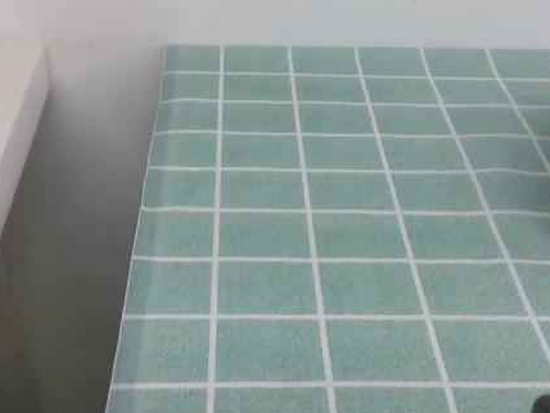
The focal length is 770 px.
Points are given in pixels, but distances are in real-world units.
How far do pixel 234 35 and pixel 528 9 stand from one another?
0.217 m

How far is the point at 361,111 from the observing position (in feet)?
1.696

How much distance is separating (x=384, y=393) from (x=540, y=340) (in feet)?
0.272

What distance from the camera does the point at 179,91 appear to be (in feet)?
1.734

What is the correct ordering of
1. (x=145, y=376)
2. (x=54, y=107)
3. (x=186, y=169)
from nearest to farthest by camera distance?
(x=145, y=376), (x=186, y=169), (x=54, y=107)

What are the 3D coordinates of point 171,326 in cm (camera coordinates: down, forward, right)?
(5.4, 34.9, -4.7)

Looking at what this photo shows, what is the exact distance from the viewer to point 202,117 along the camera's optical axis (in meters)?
0.503

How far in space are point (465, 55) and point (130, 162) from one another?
0.280 m

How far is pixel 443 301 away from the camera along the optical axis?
37.1 cm

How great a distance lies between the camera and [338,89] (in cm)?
54.1

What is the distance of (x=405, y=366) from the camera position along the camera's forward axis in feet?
1.105

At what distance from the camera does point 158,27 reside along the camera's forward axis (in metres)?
0.583

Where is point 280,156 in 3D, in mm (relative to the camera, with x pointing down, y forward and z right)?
(-30, 469, 3)

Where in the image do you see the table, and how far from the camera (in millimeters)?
(330, 297), 370 millimeters

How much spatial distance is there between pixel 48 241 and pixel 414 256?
404 mm

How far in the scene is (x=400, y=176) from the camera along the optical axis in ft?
1.495

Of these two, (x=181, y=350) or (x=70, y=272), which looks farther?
(x=70, y=272)

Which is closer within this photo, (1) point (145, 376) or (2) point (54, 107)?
(1) point (145, 376)
